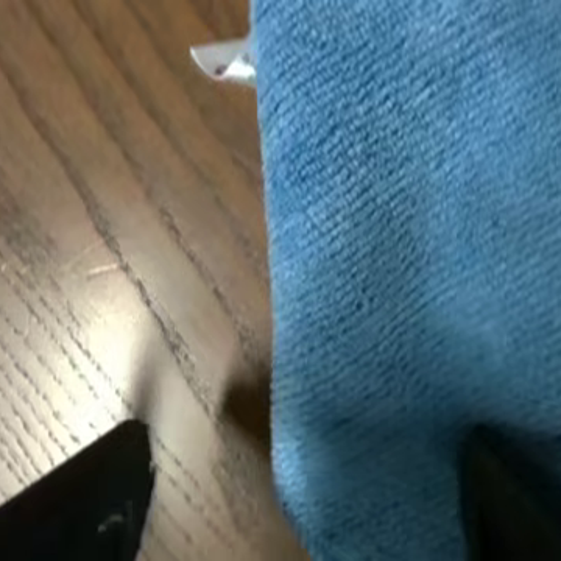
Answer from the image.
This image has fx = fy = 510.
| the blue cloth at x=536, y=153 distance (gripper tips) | 7.3 cm. |
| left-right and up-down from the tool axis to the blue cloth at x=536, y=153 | 4.4 cm to the right; 5.3 cm up. |
